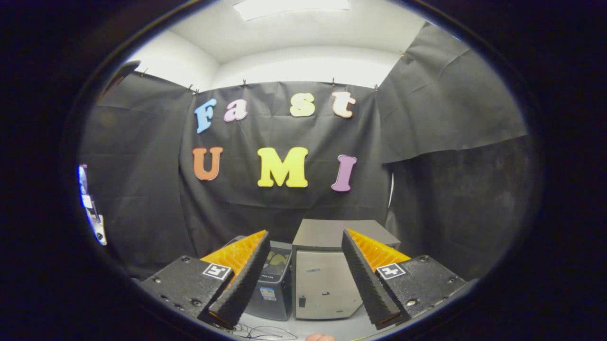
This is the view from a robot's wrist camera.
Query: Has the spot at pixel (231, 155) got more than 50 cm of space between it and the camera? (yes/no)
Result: yes
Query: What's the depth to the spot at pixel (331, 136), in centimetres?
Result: roughly 88.2 cm
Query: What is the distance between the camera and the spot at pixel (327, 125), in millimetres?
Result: roughly 881 mm
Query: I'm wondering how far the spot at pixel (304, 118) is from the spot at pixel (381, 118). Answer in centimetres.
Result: roughly 59.5 cm
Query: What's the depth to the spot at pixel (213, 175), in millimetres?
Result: roughly 868 mm
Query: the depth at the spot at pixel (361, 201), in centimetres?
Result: roughly 89.1 cm
